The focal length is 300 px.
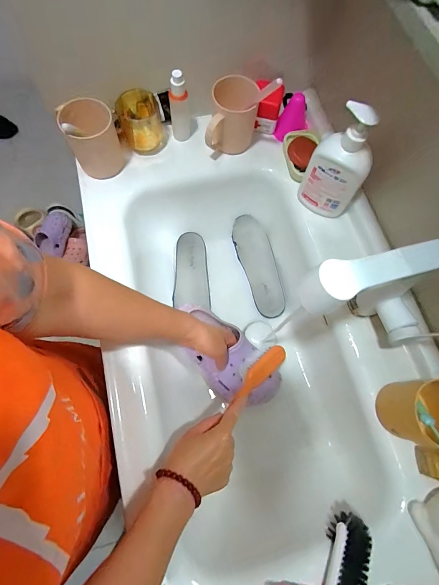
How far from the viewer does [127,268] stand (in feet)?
2.261

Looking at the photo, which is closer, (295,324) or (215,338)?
(215,338)

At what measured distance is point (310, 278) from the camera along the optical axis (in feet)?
2.073

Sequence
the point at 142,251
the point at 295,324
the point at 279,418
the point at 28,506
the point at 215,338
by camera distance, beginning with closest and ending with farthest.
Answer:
the point at 28,506, the point at 215,338, the point at 279,418, the point at 295,324, the point at 142,251

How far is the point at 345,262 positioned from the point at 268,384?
33.0 centimetres

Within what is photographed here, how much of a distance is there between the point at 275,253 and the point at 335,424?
359 millimetres

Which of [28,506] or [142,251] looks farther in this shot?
[142,251]

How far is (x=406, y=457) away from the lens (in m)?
0.446

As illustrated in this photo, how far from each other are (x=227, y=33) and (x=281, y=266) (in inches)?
17.67

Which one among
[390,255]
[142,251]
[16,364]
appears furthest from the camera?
[142,251]

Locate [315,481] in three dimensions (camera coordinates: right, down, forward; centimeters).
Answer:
(15.3, 30.3, 47.8)

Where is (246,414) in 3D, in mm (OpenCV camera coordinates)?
(52, 232, 570)

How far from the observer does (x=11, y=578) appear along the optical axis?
0.172 m

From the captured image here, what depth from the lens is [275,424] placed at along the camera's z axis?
550 millimetres

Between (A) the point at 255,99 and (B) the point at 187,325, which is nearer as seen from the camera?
(B) the point at 187,325

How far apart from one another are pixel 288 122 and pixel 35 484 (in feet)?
2.294

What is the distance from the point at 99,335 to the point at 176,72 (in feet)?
1.517

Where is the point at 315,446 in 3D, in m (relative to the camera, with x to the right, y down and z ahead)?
(0.165, 0.264, 0.512)

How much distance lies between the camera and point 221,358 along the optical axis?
20.22 inches

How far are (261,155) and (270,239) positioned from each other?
17.5cm

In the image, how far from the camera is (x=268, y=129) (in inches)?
25.08

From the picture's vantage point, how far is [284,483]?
488 mm

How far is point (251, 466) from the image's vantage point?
1.700 ft
